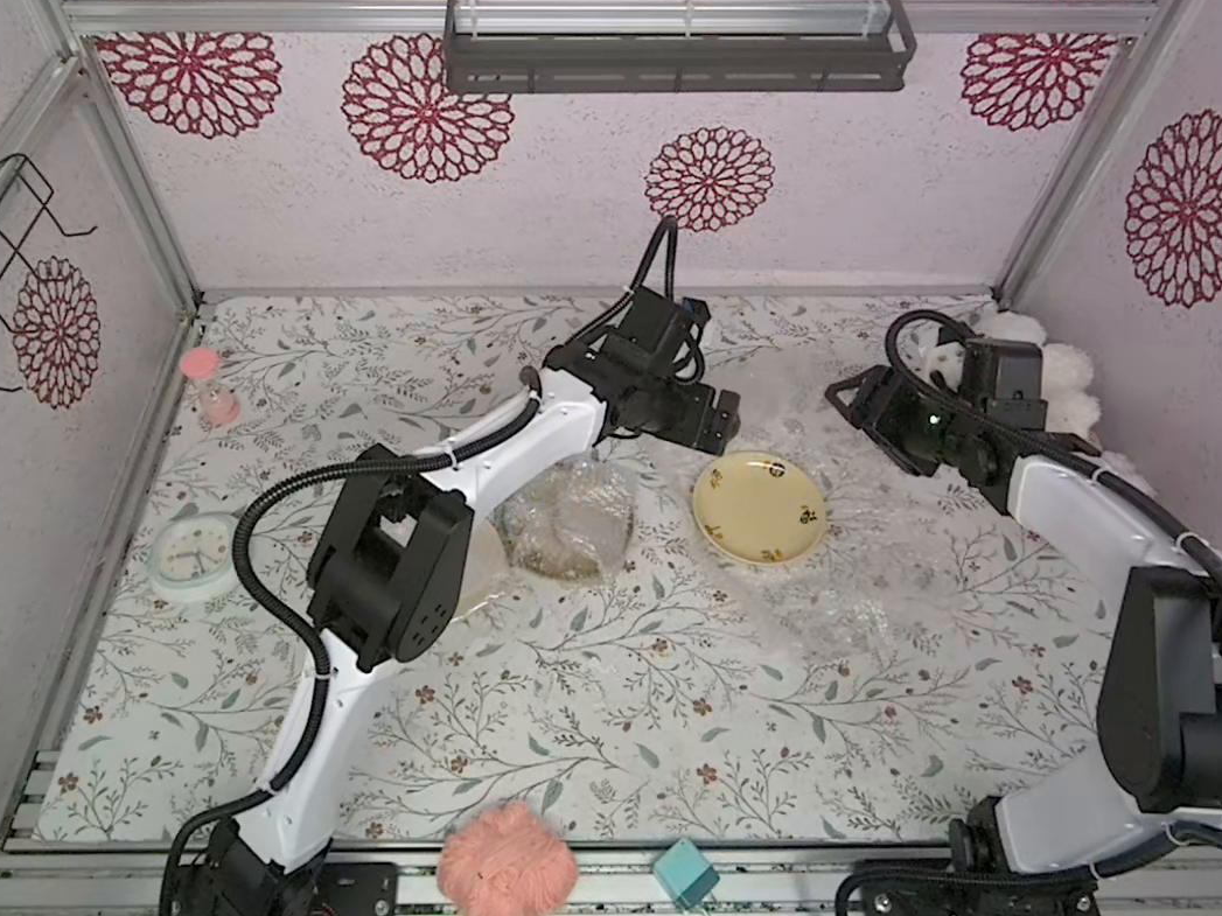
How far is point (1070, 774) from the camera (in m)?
0.58
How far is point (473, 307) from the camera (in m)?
1.22
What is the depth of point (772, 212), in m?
1.19
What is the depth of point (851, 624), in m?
0.91
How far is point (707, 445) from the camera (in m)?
0.87
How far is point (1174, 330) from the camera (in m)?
0.97
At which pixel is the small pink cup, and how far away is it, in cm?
(221, 410), 108.9 cm
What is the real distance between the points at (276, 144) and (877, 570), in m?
0.88
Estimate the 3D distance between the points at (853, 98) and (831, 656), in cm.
65.6
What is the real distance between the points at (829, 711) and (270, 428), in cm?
72.6
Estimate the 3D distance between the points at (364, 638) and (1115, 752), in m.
0.46
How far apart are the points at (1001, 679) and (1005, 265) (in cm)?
61.9
